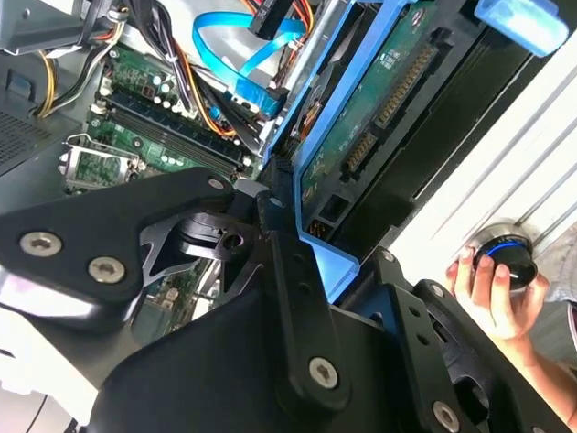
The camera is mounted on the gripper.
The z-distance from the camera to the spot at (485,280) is 41.7 centimetres.
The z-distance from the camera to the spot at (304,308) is 7.5 centimetres.
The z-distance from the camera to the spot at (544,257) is 64.5 centimetres.
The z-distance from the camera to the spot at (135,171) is 38.6 centimetres.
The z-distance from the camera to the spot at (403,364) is 7.5 centimetres.
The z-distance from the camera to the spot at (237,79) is 17.3 centimetres.
